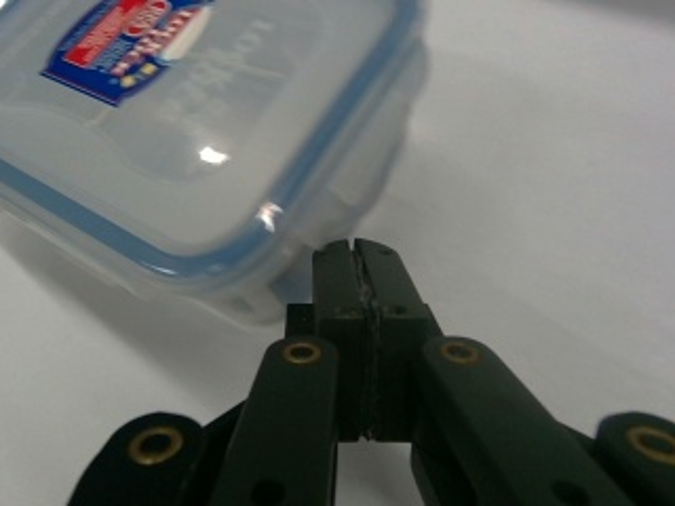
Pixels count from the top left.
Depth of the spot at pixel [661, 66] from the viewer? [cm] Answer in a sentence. From the viewpoint of this photo, the spot at pixel [661, 66] is 14.4 cm away.
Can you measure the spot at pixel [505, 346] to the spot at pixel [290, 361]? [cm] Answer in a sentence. Taking depth into account, the spot at pixel [505, 346] and the spot at pixel [290, 361] are 6.7 cm apart.
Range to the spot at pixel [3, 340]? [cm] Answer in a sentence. From the lens, the spot at pixel [3, 340] is about 13.8 cm away.
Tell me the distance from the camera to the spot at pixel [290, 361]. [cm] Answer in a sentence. The range from the camera to the spot at pixel [290, 361] is 6.9 cm.
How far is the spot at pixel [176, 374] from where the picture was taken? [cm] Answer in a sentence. The camera sees the spot at pixel [176, 374] at a depth of 12.5 cm.
